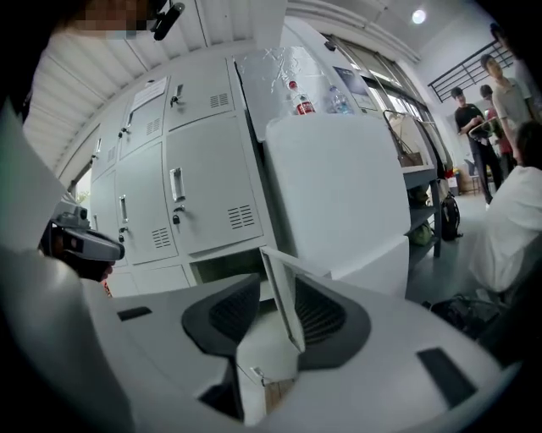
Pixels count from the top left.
Judging by eye, point <171, 112> is 35.0 centimeters from the camera.
The image puts point <363, 181> at a depth of 35.6 centimeters.
Measured point to point, point <212, 177> and point <175, 267> are 33.3 centimeters apart.
The distance of point <218, 251> from point <346, 243> is about 39.4 centimeters.
Judging by eye, point <346, 243> is 35.5 centimeters from the camera.
The depth of point <175, 267> is 35.8 centimeters.
